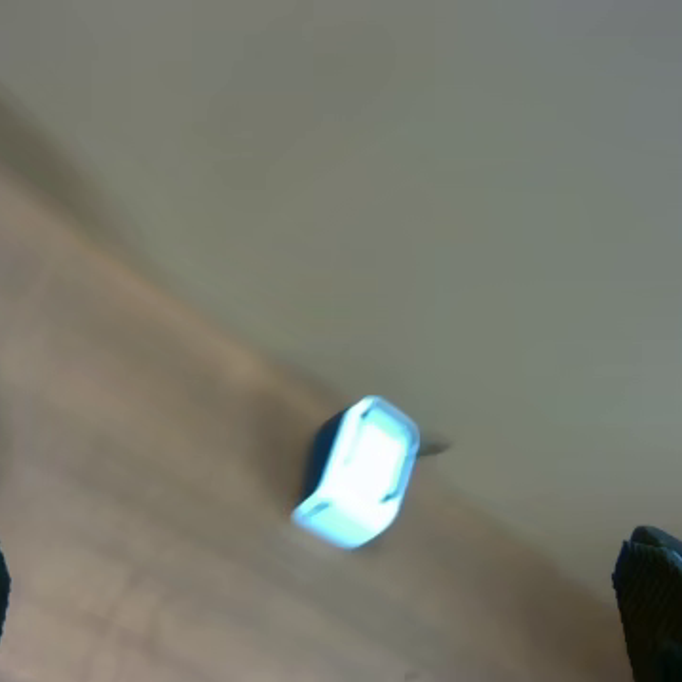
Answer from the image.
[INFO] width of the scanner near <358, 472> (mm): 105
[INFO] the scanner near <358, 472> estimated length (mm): 155
